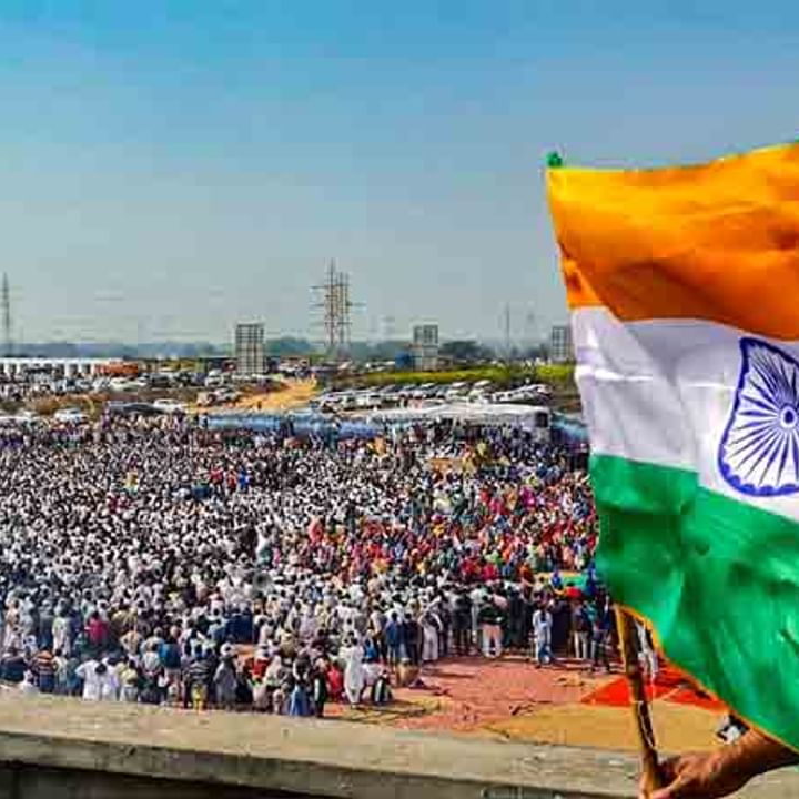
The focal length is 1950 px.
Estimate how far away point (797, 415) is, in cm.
276.4
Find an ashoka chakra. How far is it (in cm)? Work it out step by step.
Pixel: (780, 426)
Edges: (769, 344), (789, 492)
Apparent size = √((789 - 769)² + (492 - 344)²) = 149 px
Physical size ≈ 21.2 cm
Distance = focal length · physical size / apparent size = 1950 · 21.2 / 149 = 277.4 cm
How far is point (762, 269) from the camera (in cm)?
278.7
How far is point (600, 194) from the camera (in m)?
2.86
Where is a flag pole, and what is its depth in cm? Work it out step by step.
Pixel: (638, 698)
Edges: (618, 607), (656, 789)
Apparent size = √((656 - 618)² + (789 - 607)²) = 186 px
Physical size ≈ 26.7 cm
Distance = focal length · physical size / apparent size = 1950 · 26.7 / 186 = 279.9 cm
